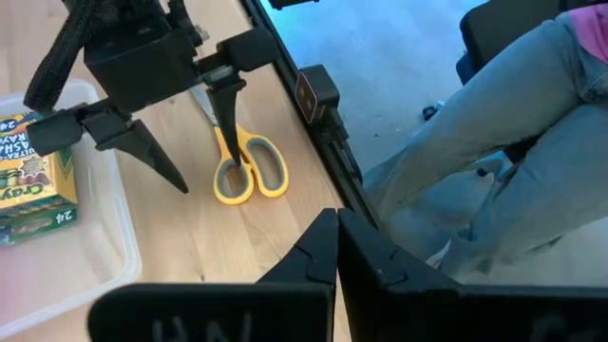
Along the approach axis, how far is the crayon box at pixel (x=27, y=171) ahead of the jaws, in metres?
roughly 0.152 metres
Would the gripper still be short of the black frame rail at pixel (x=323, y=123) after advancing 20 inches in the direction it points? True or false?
false
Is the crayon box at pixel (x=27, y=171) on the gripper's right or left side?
left
